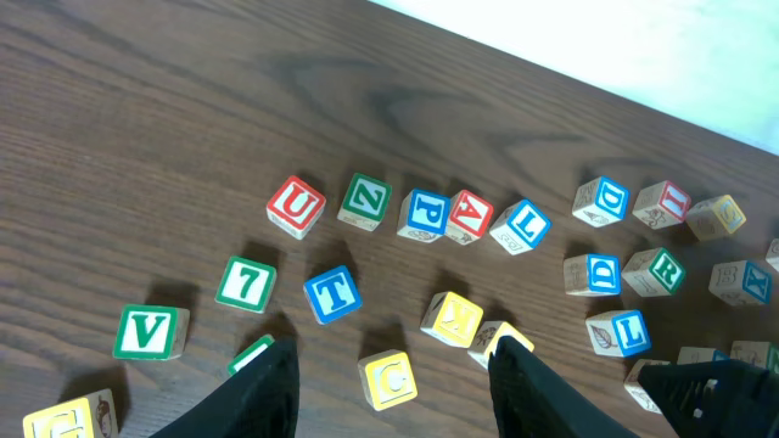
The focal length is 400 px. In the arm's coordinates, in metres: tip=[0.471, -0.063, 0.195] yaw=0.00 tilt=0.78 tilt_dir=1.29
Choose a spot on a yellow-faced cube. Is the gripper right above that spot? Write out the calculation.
Yellow-faced cube: at (385, 366)
Going straight down, the gripper lands at: (316, 344)
Offset right in the picture ≈ 0.043 m
Offset up in the picture ≈ -0.014 m
Picture right, in the arm's axes = (cos(yaw), sin(yaw)) = (cos(0.00), sin(0.00)) = (1.000, 0.000)
Picture up, in the arm's axes = (-sin(yaw), cos(yaw)) = (0.000, 1.000)
Move = offset right × picture right + offset up × picture up = 0.043 × (1.000, 0.000) + (-0.014) × (0.000, 1.000) = (0.043, -0.014) m
Goal = tip + move = (0.471, -0.063) + (0.043, -0.014) = (0.514, -0.077) m
Length of the move = √(0.043² + (-0.014)²) = 0.045 m
Lined up (within 0.02 m)? 0.045 ≥ 0.02, so no
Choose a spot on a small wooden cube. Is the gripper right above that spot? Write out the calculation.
Small wooden cube: at (82, 419)
Going straight down, the gripper lands at: (316, 344)
Offset right in the picture ≈ -0.125 m
Offset up in the picture ≈ -0.040 m
Picture right, in the arm's axes = (cos(yaw), sin(yaw)) = (cos(0.00), sin(0.00)) = (1.000, 0.000)
Picture up, in the arm's axes = (-sin(yaw), cos(yaw)) = (0.000, 1.000)
Move = offset right × picture right + offset up × picture up = -0.125 × (1.000, 0.000) + (-0.040) × (0.000, 1.000) = (-0.125, -0.040) m
Goal = tip + move = (0.471, -0.063) + (-0.125, -0.040) = (0.346, -0.103) m
Length of the move = √((-0.125)² + (-0.040)²) = 0.131 m
Lined up (within 0.02 m)? 0.131 ≥ 0.02, so no
